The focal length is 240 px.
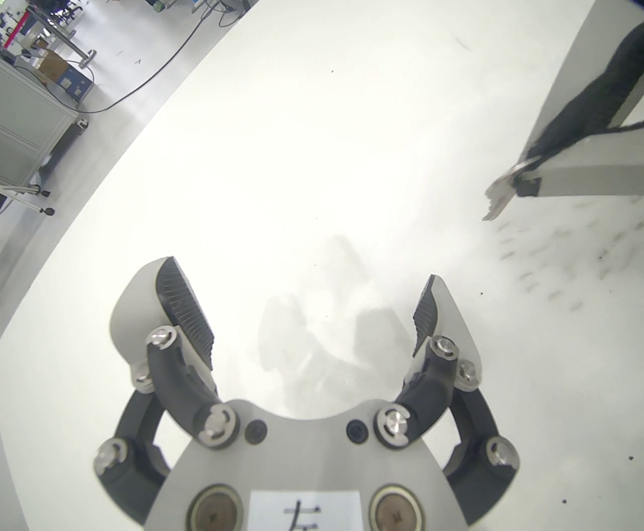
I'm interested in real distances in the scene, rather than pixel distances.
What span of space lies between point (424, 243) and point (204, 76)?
334mm

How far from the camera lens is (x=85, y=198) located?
5.772 ft

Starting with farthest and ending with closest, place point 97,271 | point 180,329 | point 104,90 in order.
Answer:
point 104,90 → point 97,271 → point 180,329

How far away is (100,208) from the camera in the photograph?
287 mm

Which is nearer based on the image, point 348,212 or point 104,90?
point 348,212

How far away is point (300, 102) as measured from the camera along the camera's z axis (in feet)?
0.733

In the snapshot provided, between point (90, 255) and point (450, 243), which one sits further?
point (90, 255)

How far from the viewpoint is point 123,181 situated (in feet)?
0.937

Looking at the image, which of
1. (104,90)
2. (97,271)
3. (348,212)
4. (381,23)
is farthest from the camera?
(104,90)

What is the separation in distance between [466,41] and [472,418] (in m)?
0.272

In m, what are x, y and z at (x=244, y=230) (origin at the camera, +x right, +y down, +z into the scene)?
(-0.059, -0.030, 0.205)

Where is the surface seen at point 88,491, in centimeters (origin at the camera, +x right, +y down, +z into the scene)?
(-20.3, 20.4, 18.9)

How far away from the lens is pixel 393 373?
142mm

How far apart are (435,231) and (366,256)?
0.047 metres

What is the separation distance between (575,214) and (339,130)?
172mm

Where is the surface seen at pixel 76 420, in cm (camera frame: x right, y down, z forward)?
(-23.0, 15.0, 21.3)

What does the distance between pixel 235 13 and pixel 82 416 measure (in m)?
2.574

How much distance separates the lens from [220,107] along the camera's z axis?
0.260 m

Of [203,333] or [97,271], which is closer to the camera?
[203,333]

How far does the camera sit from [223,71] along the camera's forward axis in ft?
0.911

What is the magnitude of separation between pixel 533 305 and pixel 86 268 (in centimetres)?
40.9

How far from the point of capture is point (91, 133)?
200.9cm

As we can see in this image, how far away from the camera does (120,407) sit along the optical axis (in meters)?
0.199
